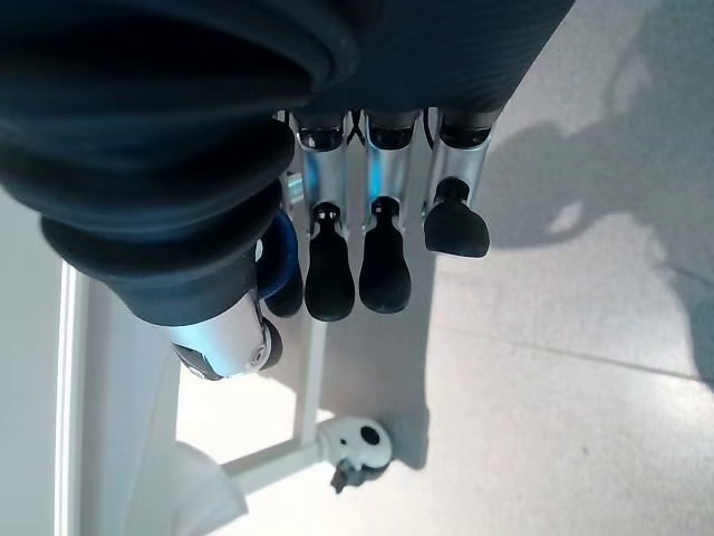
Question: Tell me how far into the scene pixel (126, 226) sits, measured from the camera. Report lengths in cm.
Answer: About 6.2 cm from the camera.

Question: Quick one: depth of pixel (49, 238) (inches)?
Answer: It's about 2.7 in away.

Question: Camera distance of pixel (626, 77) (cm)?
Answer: 44.2 cm.

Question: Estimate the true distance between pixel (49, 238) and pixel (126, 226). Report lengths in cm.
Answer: Around 1.9 cm.

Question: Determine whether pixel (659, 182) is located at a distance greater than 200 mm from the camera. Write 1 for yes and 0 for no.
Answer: 1

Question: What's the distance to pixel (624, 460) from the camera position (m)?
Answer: I'd estimate 0.437 m.

